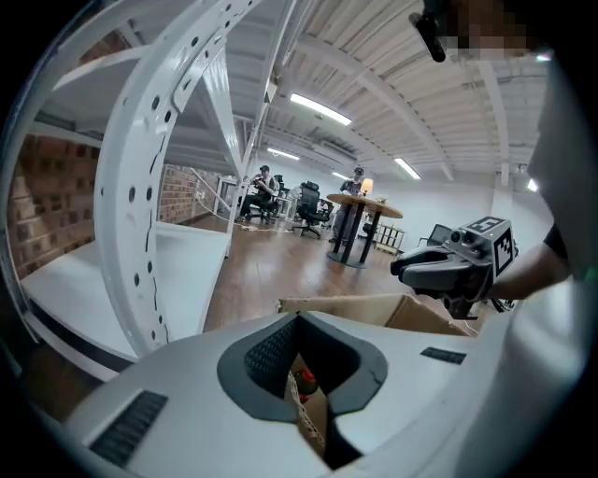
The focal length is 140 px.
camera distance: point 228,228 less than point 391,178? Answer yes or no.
yes
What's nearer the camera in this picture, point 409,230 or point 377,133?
point 377,133
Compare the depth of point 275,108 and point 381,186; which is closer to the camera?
point 275,108
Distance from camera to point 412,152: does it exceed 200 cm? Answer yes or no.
yes
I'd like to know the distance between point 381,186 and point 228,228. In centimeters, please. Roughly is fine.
roughly 566 cm
